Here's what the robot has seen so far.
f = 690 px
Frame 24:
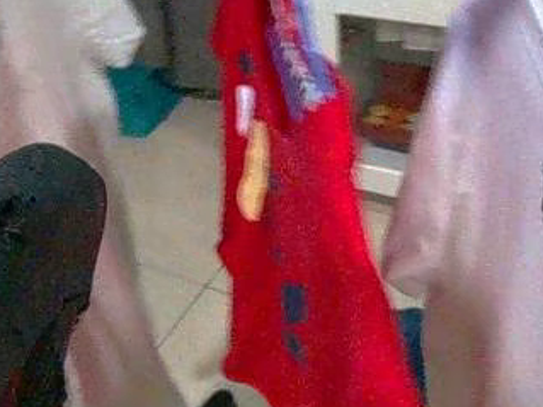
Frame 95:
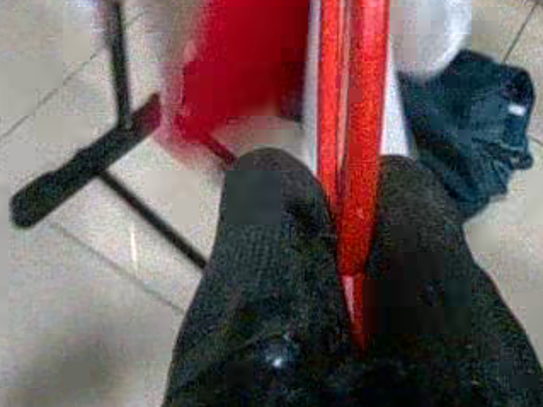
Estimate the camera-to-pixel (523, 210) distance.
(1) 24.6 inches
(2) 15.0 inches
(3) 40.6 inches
3
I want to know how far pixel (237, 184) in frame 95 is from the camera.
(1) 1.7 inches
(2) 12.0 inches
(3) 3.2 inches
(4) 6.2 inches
3
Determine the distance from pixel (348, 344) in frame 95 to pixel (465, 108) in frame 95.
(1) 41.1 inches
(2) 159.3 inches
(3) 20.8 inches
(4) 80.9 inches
1
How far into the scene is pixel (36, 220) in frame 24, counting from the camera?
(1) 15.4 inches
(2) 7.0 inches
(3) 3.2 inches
3
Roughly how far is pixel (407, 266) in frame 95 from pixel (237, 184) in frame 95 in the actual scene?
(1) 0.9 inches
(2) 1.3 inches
1
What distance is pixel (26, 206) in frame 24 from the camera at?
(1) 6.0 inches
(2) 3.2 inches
2
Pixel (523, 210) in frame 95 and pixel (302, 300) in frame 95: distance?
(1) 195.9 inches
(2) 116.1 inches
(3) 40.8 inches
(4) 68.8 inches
3
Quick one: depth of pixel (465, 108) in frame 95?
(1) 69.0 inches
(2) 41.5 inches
2
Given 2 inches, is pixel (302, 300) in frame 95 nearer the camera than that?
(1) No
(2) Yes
1
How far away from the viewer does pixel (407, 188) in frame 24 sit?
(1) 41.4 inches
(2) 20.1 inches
2
